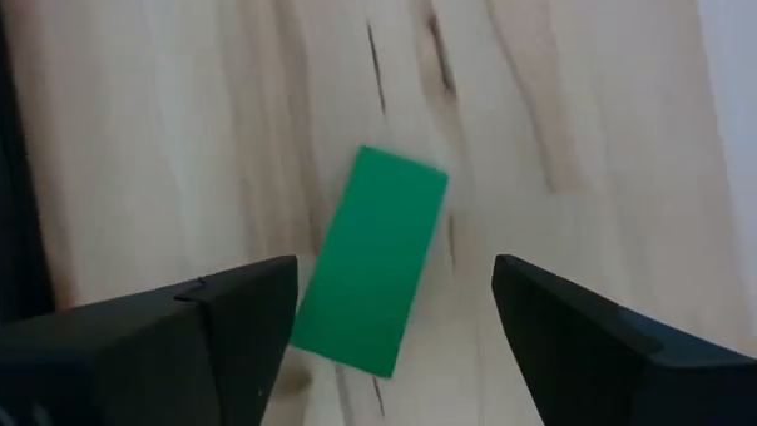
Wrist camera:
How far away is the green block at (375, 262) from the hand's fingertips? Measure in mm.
8 mm
